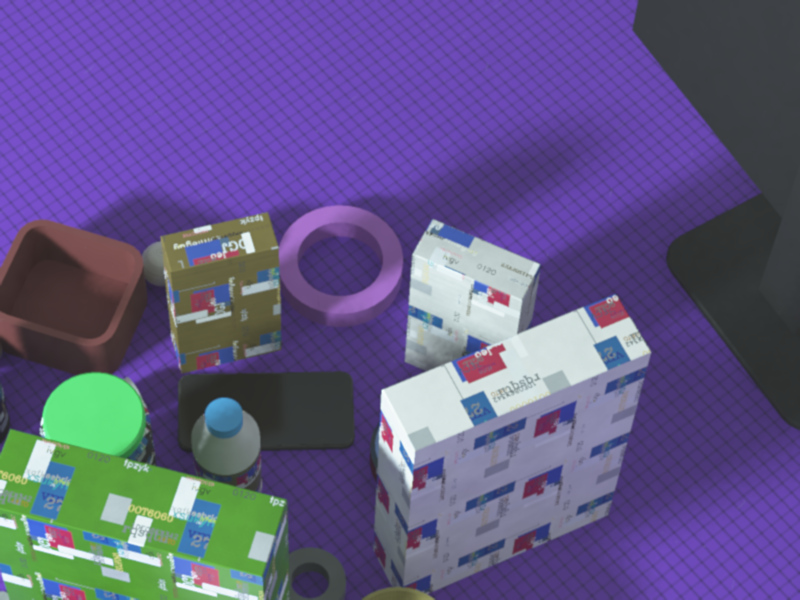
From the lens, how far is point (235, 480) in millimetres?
1912

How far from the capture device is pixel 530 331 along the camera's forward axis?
173.2cm

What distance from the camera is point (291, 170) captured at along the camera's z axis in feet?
7.023

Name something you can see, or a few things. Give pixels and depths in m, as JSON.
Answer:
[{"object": "bin", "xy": [70, 298], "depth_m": 2.064}, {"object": "box", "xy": [223, 292], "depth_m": 1.932}]

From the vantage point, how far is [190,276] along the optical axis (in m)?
1.895

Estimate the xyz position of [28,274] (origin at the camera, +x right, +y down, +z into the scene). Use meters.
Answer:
(-0.329, -0.023, 2.073)

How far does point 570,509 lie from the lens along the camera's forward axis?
1927mm

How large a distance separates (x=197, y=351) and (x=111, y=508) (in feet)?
1.165

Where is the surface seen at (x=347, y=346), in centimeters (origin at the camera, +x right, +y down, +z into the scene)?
(-4.6, 4.1, 205.2)

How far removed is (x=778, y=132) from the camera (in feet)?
6.468

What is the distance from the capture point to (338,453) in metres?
2.000

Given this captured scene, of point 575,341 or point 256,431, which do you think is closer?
point 575,341

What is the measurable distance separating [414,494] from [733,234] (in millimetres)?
507

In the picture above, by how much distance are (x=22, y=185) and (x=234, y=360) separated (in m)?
0.266

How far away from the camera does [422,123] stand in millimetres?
2171

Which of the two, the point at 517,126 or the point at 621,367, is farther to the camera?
the point at 517,126

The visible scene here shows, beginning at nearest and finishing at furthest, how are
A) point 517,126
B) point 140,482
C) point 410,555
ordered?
1. point 140,482
2. point 410,555
3. point 517,126

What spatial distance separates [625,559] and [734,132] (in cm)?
38.7
